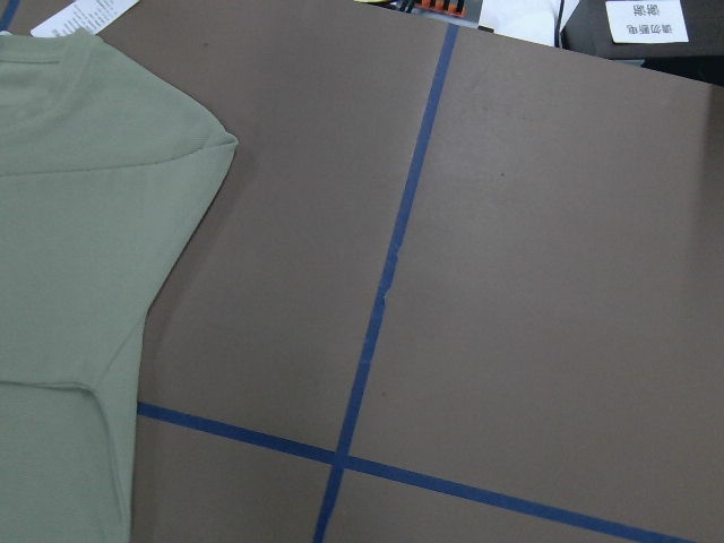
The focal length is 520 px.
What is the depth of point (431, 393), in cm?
42.0
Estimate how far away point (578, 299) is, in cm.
43.8
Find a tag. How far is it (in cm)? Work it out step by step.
Position in the image: (639, 22)
Endpoints: (609, 23), (684, 20)
Apparent size = sqrt((684 - 609)^2 + (23 - 20)^2) = 75 px
Real size: about 7.9 cm
Distance from the camera = focal length * real size / apparent size = 520 * 7.9 / 75 = 54.8 cm
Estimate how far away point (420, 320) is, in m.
0.431
